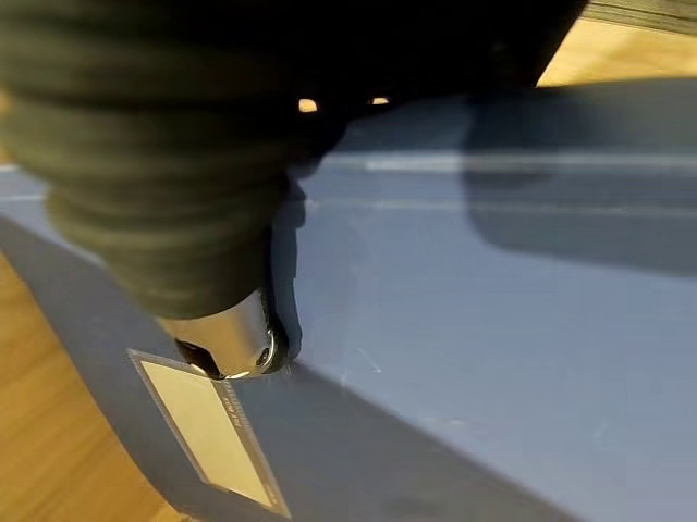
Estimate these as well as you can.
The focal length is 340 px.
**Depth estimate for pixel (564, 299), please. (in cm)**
6.7 centimetres or so.

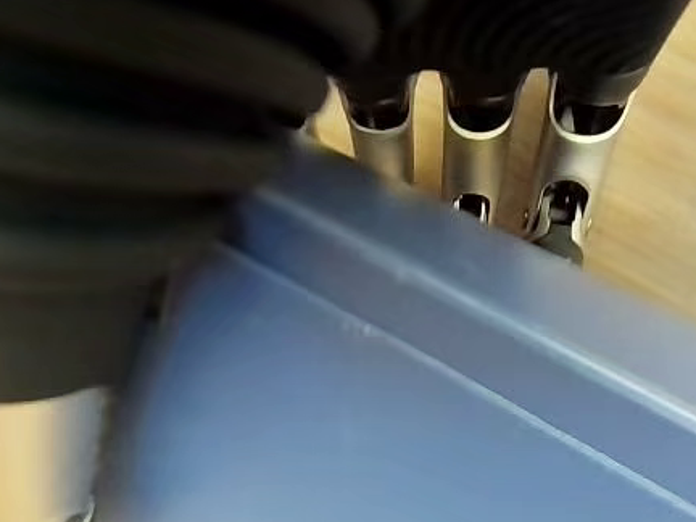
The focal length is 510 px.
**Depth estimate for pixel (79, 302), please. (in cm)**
8.1 centimetres or so.

